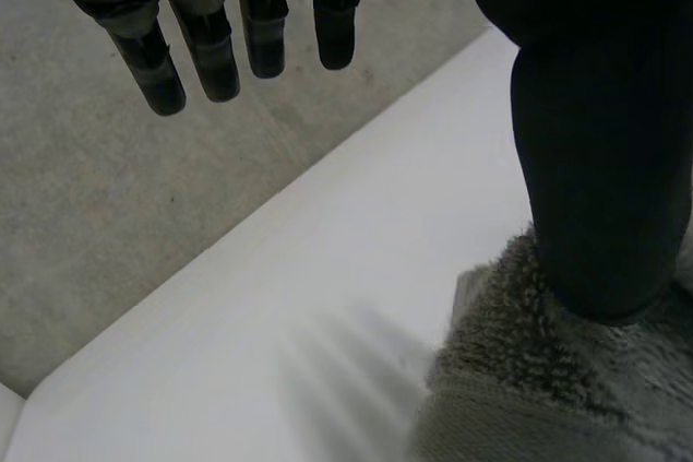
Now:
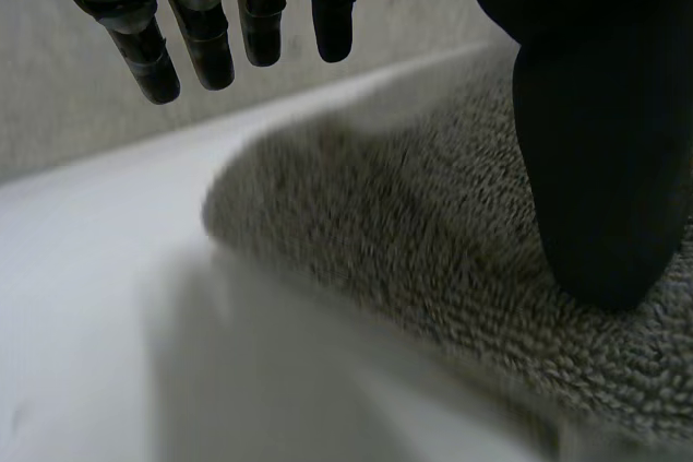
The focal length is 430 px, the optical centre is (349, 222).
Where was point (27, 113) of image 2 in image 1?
[204, 195]
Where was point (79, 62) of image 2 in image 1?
[226, 147]
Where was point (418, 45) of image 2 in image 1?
[466, 32]
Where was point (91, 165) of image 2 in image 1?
[256, 219]
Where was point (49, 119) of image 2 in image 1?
[218, 195]
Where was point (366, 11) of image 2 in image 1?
[416, 22]
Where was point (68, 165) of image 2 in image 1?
[239, 224]
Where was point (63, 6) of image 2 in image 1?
[207, 110]
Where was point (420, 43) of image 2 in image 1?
[467, 29]
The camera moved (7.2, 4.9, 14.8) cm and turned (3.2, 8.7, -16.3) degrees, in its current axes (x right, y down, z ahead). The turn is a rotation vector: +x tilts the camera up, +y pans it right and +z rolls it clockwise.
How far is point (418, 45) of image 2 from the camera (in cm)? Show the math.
Match in image 1: (466, 32)
Lens distortion: small
Without the rotation = (466, 32) rotated by (-3.2, -8.7, 16.3) degrees = (439, 95)
Parallax in y = 95 − 45 = 50 px
Pixels from centre = 95 − 222 = -127 px
Depth = (focal length × move down − pixels from centre × move ahead) ÷ parallax = (430 × 4.9 − (-127) × 14.8) ÷ 50 = (2107 − (-1879.6)) ÷ 50 = 3986.6 ÷ 50 = 79.7 cm
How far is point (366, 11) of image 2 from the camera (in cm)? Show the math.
Match in image 1: (416, 22)
Lens distortion: small
Without the rotation = (416, 22) rotated by (-3.2, -8.7, 16.3) degrees = (398, 70)
Parallax in y = 70 − 11 = 59 px
Pixels from centre = 70 − 222 = -152 px
Depth = (focal length × move down − pixels from centre × move ahead) ÷ parallax = (430 × 4.9 − (-152) × 14.8) ÷ 59 = (2107 − (-2249.6)) ÷ 59 = 4356.6 ÷ 59 = 73.8 cm
